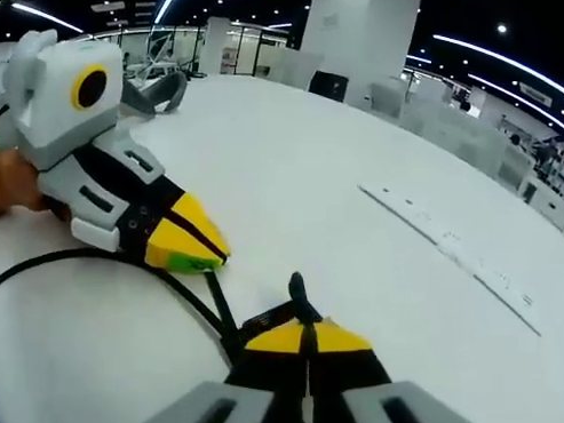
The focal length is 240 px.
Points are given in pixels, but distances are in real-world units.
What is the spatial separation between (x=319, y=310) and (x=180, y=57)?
21.753ft

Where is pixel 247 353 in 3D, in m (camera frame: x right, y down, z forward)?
(-0.013, 0.051, 0.075)

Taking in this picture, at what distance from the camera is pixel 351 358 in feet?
0.225

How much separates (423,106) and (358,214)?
2.759ft

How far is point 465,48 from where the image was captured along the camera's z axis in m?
2.970

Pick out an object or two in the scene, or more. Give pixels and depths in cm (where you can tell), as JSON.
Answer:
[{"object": "cable", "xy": [50, 260]}, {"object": "Velcro strap", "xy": [299, 295]}, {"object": "strip", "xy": [452, 254], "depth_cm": 20.1}]

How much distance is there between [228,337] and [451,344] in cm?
14.8

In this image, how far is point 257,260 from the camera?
0.168 meters

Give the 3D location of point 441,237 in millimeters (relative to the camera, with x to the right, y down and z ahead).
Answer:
(175, 30, 224)

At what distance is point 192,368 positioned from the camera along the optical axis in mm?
97

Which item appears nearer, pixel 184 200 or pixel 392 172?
pixel 184 200

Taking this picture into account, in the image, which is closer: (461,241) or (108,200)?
(108,200)

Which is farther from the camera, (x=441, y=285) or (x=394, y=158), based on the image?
(x=394, y=158)

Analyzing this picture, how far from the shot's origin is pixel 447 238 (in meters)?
0.224

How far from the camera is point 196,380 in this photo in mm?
93

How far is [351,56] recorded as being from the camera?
7.129ft

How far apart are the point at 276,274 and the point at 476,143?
92.1cm

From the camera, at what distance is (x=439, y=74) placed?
4086 mm
